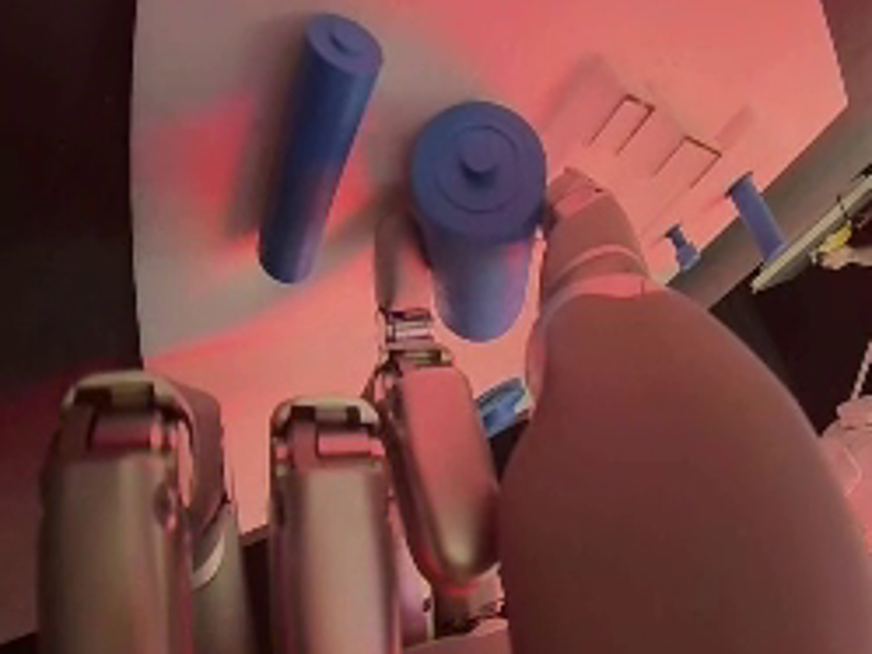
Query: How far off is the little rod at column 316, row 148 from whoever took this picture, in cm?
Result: It's 7.7 cm away.
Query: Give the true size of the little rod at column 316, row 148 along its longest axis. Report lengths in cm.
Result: It measures roughly 4.9 cm.
